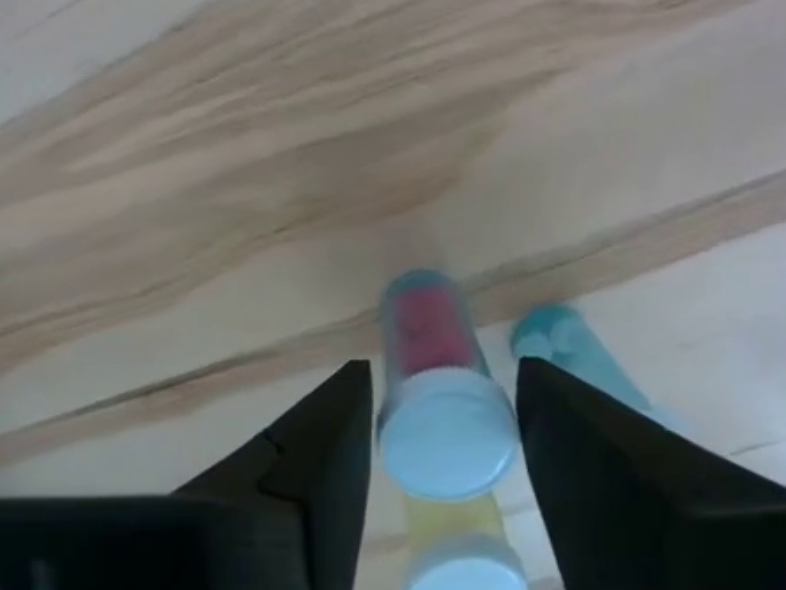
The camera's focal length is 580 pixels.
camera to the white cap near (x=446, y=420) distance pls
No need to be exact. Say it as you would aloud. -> Ten centimetres
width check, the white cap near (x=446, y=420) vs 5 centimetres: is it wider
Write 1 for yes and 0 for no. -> 0
